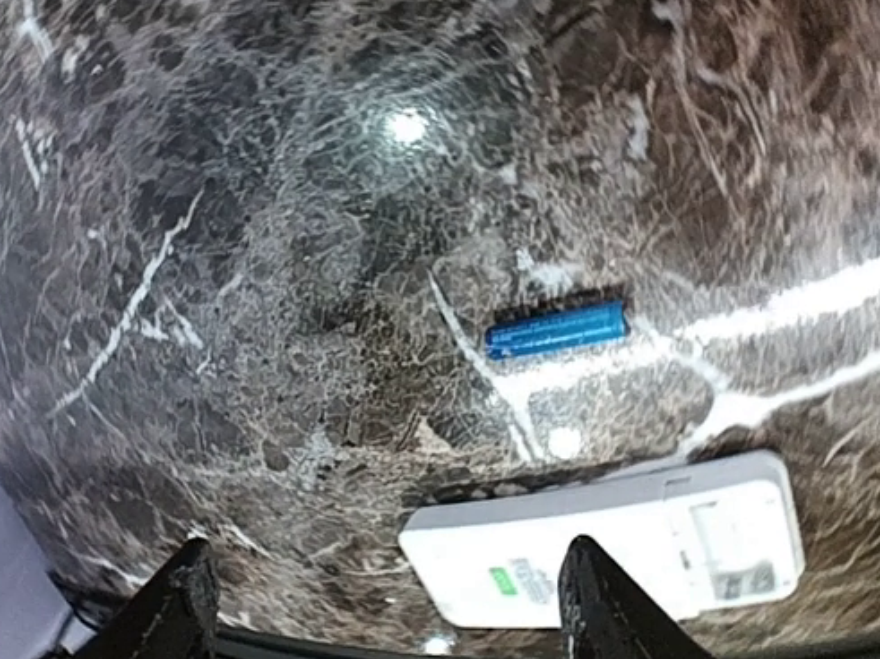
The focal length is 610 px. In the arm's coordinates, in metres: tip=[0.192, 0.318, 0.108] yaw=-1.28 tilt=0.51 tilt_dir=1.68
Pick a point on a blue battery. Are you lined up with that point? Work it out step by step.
Blue battery: pixel (592, 325)
Spot straight below the gripper: (544, 345)
Error right in the image ≈ 0.012 m
Error up in the image ≈ 0.009 m
Image right, in the arm's axes = (cos(yaw), sin(yaw)) = (cos(-1.28), sin(-1.28)) = (0.287, -0.958)
Image up, in the arm's axes = (-sin(yaw), cos(yaw)) = (0.958, 0.287)
Move = error right * image right + error up * image up = 0.012 * (0.287, -0.958) + 0.009 * (0.958, 0.287) = (0.012, -0.009) m
Target = tip + move = (0.192, 0.318) + (0.012, -0.009) = (0.204, 0.309) m
Length of the move = sqrt(0.012^2 + (-0.009)^2) = 0.015 m
Lined up (within 0.02 m)? 0.015 < 0.02, so yes
